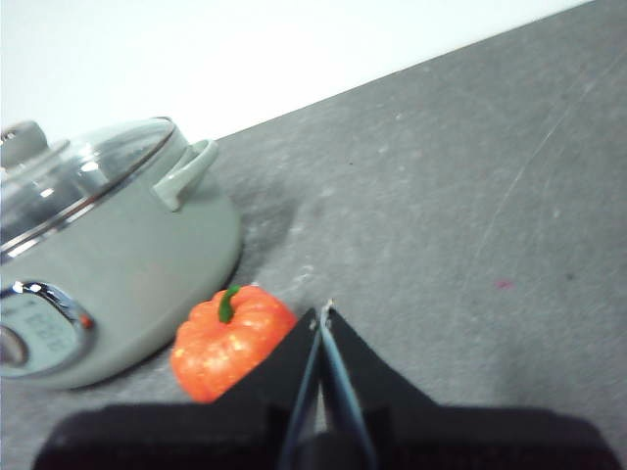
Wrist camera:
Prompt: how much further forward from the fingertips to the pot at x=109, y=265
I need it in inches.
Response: 6.6

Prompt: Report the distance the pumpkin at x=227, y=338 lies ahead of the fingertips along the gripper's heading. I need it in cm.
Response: 11.0

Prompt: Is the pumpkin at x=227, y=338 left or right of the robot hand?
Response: left

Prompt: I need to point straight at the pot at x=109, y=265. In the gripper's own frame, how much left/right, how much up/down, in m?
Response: 0.149 to the left / 0.062 down

